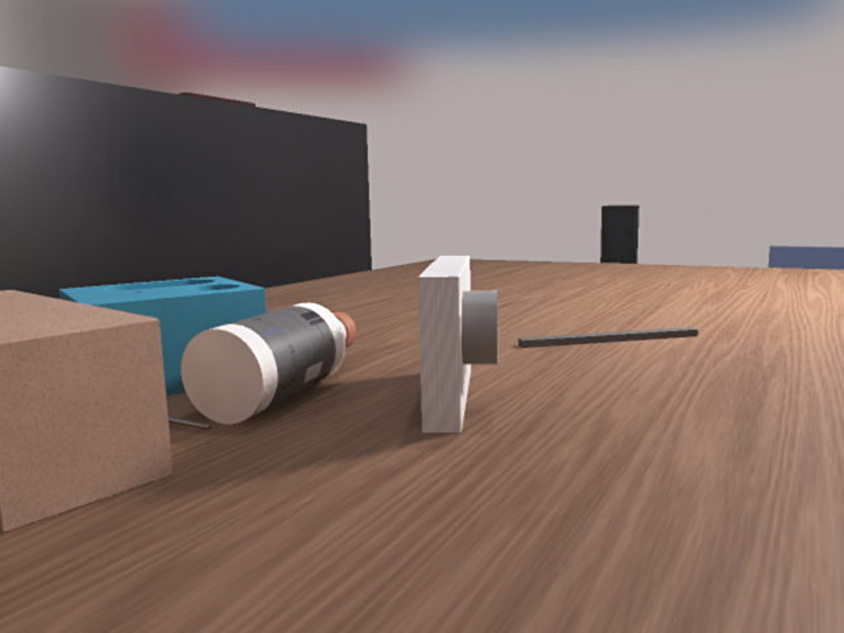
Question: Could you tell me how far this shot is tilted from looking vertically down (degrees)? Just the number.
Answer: 80

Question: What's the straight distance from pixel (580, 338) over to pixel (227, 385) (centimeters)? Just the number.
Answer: 32.7

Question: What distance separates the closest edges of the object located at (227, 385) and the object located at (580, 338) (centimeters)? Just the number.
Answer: 15.2

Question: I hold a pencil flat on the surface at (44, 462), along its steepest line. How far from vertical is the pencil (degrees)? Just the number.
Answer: 0

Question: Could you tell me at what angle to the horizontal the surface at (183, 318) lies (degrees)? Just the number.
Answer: 90

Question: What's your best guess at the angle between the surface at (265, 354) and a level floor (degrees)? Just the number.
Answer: 62

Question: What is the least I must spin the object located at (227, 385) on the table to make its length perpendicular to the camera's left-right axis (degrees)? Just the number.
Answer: 21

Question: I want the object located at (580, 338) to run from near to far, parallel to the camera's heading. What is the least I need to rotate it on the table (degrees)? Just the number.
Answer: 79

